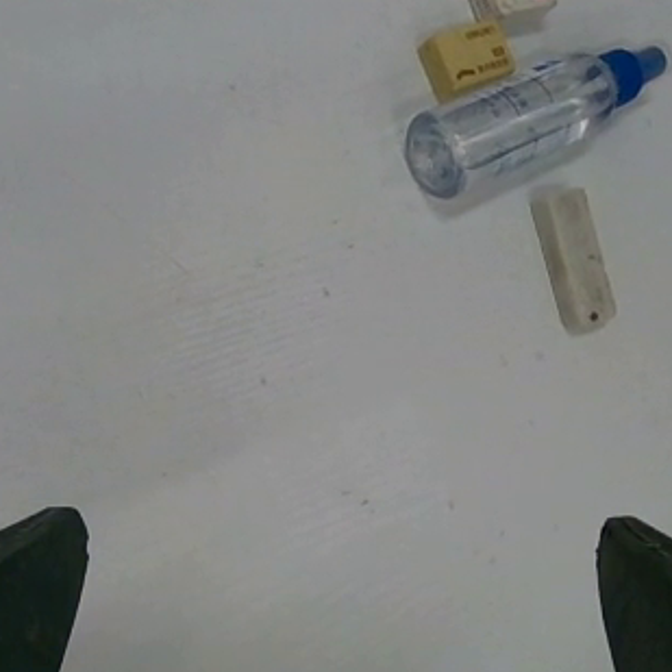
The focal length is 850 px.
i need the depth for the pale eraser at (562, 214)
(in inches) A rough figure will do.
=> I'd estimate 13 in.
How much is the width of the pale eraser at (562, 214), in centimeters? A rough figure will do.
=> Probably around 2 cm.
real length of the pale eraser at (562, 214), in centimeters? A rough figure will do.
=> It comes to about 6 cm.
